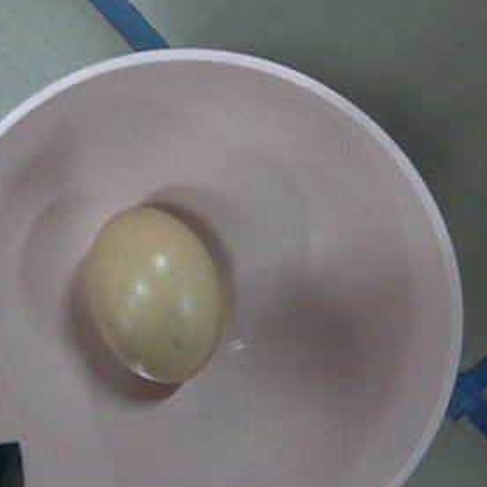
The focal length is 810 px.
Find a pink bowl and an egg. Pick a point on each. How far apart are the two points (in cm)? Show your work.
Pink bowl: pixel (226, 475), depth ~ 25.8 cm
Egg: pixel (153, 282), depth ~ 25.3 cm
Gap in the image plane ~ 6.6 cm
Depth gap = 25.8 - 25.3 = 0.5 cm
Total distance = sqrt(gap in the image plane**2 + depth gap**2) = sqrt(6.6**2 + 0.5**2) = 6.6 cm
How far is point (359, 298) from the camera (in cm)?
25.7
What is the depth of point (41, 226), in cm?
27.2
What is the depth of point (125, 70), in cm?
21.6
